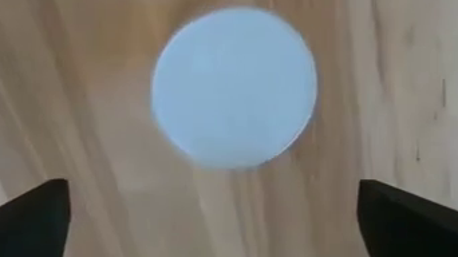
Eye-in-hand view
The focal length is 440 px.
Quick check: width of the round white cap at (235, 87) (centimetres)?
4.4

